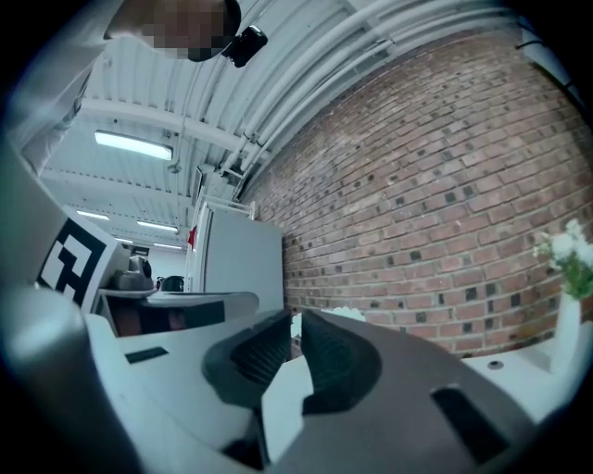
Operator: How far away does pixel [350, 122] sit from the point where this was shot, in cm? Tell me briefly.
Robot: 75.4 centimetres, roughly.
Operator: What distance is there between pixel [330, 118] and pixel [283, 138], in cm? Tell me briefly.
Robot: Around 72.0 centimetres, point to point.
Operator: I'd like the distance from the camera to pixel [283, 138]. Give it in cm. Tell me briefly.
Robot: It's about 145.0 centimetres away.
Operator: From the camera's point of view, is pixel [330, 118] or pixel [201, 269] farther away? Tell me briefly.
Robot: Pixel [330, 118] lies farther out.
